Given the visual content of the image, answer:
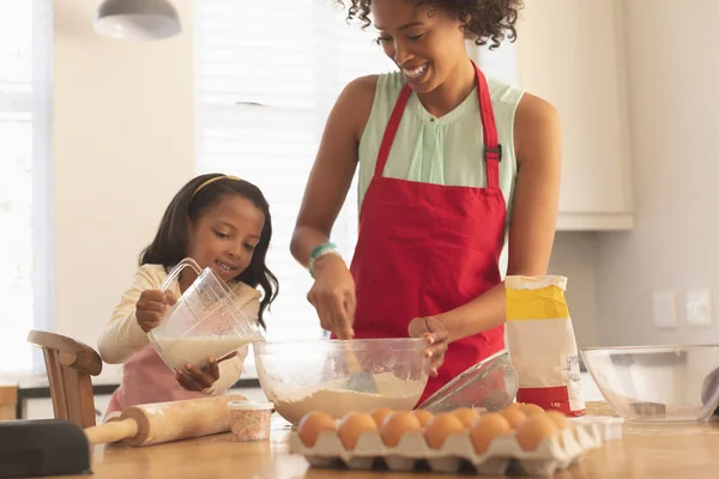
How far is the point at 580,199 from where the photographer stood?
10.1 feet

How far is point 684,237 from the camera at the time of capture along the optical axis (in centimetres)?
287

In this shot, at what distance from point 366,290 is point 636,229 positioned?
1784mm

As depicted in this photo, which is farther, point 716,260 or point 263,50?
point 263,50

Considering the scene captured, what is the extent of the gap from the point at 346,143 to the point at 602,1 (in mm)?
1857

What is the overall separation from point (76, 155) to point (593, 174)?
67.3 inches

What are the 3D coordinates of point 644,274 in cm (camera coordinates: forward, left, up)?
(307, -94, -12)

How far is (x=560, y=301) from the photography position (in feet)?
3.59

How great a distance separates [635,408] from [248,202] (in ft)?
3.50

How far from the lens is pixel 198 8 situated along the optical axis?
3.21m

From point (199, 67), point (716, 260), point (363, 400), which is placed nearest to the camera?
point (363, 400)

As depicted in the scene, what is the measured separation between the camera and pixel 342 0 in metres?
1.68

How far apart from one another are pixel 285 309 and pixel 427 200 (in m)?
1.74

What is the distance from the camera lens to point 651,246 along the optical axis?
3035mm

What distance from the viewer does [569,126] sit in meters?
3.08

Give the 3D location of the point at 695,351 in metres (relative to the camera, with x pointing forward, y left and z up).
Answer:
(1.04, -0.38, -0.13)

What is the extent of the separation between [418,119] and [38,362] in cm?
194

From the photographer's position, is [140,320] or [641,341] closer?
[140,320]

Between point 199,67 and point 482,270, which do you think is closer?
point 482,270

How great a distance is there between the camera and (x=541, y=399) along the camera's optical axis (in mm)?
1092

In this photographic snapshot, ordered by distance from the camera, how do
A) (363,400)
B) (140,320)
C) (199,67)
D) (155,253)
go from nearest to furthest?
(363,400)
(140,320)
(155,253)
(199,67)

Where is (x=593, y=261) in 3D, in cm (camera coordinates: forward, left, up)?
(332, -84, -8)

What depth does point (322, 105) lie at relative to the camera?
3369mm
